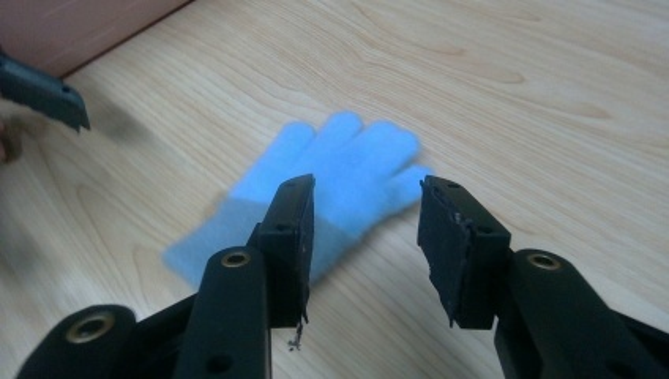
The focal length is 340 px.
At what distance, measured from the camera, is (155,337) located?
0.060 meters

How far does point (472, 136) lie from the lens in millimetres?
194

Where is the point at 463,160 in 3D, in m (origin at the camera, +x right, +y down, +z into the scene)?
(0.070, -0.016, 0.187)

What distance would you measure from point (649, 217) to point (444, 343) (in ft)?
0.390

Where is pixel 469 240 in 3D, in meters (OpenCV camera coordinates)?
(0.029, 0.011, 0.073)

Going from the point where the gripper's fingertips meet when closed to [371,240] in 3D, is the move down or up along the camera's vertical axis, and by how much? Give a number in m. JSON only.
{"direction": "down", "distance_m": 0.019}

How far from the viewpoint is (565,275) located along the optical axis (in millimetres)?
65

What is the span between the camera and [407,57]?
0.230m

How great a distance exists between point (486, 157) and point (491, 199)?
0.026 meters

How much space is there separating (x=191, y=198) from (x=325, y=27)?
0.157 metres

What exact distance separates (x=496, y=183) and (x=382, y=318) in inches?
3.59

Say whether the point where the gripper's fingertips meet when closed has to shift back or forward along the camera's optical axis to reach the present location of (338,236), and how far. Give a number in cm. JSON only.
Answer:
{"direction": "forward", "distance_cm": 4.2}

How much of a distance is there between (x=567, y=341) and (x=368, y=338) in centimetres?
10.5

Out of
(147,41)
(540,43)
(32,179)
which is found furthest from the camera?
(147,41)

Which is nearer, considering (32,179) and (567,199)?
(567,199)

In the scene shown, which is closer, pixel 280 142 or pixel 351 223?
pixel 351 223

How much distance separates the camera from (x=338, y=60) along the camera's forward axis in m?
0.232

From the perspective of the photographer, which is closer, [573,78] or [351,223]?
[351,223]

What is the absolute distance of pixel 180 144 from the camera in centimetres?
20.4

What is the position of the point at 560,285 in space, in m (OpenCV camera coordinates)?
(0.042, 0.018, 0.062)

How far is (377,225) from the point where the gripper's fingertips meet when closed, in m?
0.061

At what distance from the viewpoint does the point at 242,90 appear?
0.733 ft

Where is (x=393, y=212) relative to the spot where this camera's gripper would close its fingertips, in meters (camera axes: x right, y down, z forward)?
(0.020, 0.005, 0.052)

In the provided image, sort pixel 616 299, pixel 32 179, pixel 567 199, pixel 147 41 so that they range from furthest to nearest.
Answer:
pixel 147 41
pixel 32 179
pixel 567 199
pixel 616 299

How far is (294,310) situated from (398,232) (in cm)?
10.0

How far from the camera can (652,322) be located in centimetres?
14.1

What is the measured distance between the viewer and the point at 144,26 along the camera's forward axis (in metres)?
0.260
